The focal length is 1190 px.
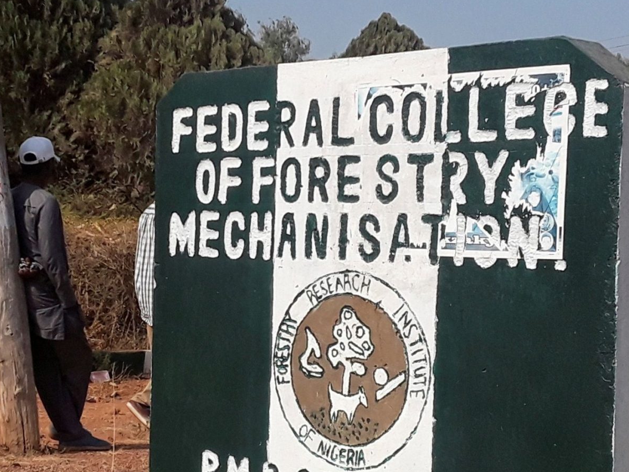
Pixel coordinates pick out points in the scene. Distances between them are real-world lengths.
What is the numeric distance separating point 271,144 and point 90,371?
3.88 m

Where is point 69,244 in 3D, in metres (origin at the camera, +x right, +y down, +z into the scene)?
(-2.41, 0.08, 11.64)

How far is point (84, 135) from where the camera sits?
19.0 m

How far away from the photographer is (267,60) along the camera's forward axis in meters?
22.8

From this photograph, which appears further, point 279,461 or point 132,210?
point 132,210

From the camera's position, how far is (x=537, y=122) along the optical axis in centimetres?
316

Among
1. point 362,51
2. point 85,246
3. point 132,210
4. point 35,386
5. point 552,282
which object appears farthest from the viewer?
point 362,51

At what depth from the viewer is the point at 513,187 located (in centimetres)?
318

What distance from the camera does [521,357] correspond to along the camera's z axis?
10.3 feet

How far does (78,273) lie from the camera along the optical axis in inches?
462

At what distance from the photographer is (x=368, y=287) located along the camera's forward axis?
3459 millimetres

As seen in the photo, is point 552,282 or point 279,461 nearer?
point 552,282

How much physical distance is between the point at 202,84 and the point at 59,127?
16720 mm

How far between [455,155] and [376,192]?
10.8 inches

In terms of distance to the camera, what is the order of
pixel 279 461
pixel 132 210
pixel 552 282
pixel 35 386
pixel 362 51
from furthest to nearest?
pixel 362 51, pixel 132 210, pixel 35 386, pixel 279 461, pixel 552 282

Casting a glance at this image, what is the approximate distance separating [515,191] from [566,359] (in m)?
0.45

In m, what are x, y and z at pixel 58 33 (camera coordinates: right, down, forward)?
(-4.41, -3.51, 20.40)

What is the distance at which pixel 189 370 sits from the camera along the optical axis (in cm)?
392

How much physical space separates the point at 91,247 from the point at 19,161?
450 centimetres

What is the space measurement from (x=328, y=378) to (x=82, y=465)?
9.83ft

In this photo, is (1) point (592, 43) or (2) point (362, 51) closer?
(1) point (592, 43)

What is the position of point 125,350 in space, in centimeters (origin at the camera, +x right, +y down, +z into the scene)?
(-186, 113, 1167)

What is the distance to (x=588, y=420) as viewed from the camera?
3.03 m
